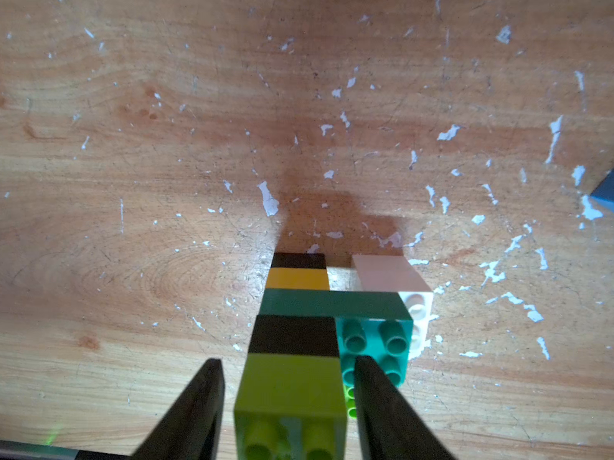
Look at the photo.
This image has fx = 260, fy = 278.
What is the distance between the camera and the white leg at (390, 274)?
Looks like 14.4 cm.
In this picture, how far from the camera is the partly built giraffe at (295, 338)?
The camera is 9.5 cm from the partly built giraffe at (295, 338).
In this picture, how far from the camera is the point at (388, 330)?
Approximately 10.6 cm.
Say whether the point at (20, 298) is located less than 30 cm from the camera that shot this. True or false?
True.
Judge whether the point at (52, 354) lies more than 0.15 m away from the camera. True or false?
True.
